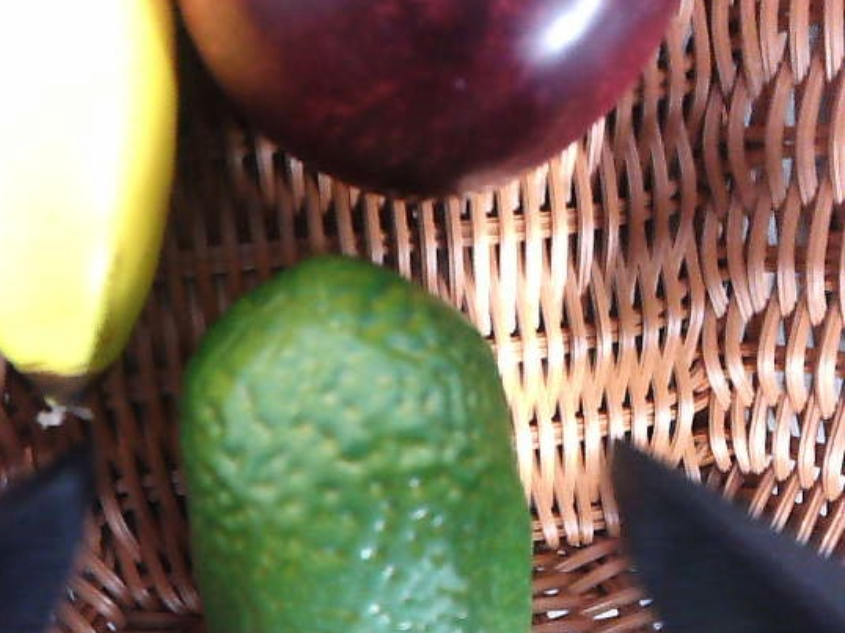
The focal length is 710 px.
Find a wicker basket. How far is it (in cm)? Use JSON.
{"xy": [657, 300], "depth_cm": 15.3}
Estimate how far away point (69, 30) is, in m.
0.094
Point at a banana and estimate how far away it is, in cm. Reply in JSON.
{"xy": [30, 128], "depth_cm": 9.7}
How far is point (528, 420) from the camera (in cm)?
15.8
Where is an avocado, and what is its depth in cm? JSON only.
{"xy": [352, 475], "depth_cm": 9.2}
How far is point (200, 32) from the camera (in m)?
0.096
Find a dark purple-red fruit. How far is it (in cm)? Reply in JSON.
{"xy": [437, 36], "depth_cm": 7.9}
